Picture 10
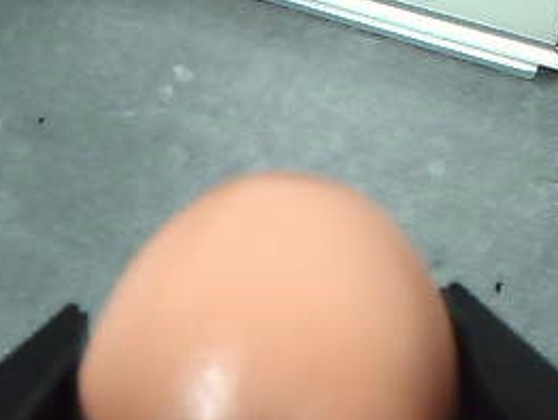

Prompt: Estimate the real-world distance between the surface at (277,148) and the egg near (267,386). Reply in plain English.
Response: 12.9 inches or so.

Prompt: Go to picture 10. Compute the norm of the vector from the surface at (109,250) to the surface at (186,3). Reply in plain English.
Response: That's roughly 5.1 inches.

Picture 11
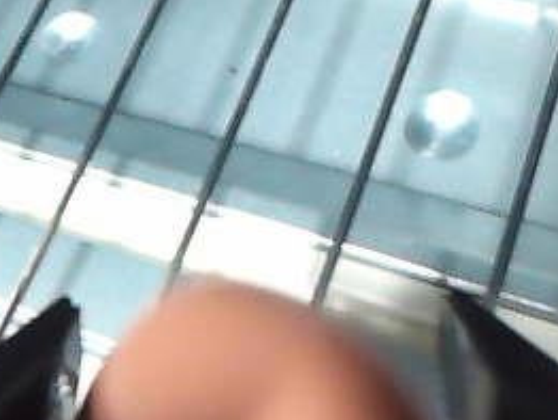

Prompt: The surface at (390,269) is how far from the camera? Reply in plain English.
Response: About 6.7 inches.

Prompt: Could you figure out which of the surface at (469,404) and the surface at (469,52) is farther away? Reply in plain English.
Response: the surface at (469,52)

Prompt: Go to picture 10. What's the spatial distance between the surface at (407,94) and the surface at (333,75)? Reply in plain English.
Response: Close to 1.4 inches.

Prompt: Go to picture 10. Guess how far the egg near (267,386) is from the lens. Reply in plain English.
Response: Roughly 3.5 inches from the viewpoint.

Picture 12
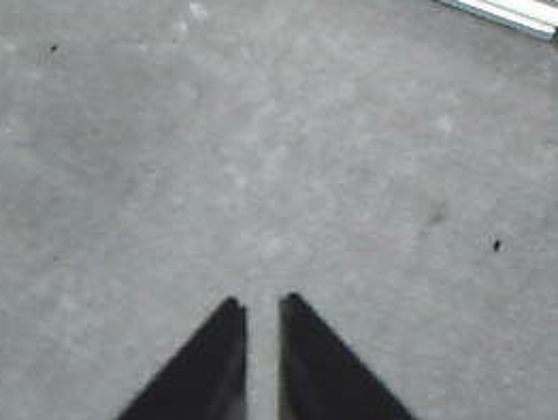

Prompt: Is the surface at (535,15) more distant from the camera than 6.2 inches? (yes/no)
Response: yes

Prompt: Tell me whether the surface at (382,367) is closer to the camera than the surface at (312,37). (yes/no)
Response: yes

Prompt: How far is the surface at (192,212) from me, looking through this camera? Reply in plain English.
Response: Roughly 15.5 inches from the viewpoint.

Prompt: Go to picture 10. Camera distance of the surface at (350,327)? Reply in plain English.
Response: About 3.6 inches.

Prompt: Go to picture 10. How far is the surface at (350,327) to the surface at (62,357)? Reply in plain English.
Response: I get 1.3 inches.

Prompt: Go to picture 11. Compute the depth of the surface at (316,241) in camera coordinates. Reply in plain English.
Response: About 6.9 inches.

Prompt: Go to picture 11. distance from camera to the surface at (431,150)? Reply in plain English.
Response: It's 7.9 inches away.

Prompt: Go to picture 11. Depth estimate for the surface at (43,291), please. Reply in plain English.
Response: It's 9.0 inches away.

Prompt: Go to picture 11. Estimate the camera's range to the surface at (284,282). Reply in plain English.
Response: I'd say 7.0 inches.

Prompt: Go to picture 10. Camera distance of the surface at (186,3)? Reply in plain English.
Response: Looks like 18.0 inches.

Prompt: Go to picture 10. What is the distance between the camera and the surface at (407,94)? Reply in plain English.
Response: It's about 16.4 inches away.

